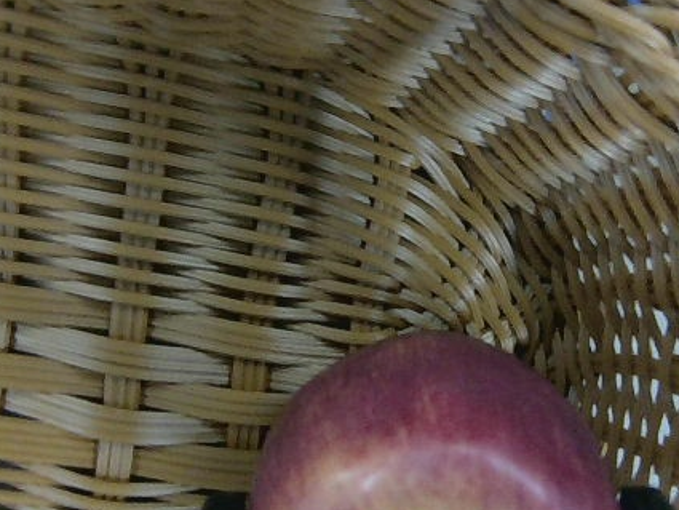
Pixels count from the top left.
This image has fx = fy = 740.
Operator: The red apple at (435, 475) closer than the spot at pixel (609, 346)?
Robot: yes
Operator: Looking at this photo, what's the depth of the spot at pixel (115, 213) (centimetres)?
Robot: 18.1 centimetres
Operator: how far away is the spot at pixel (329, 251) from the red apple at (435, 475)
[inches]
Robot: 3.0 inches
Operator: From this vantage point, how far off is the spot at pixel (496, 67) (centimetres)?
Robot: 15.7 centimetres
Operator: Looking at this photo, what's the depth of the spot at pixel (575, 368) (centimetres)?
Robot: 20.1 centimetres
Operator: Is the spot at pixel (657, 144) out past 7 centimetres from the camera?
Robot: yes
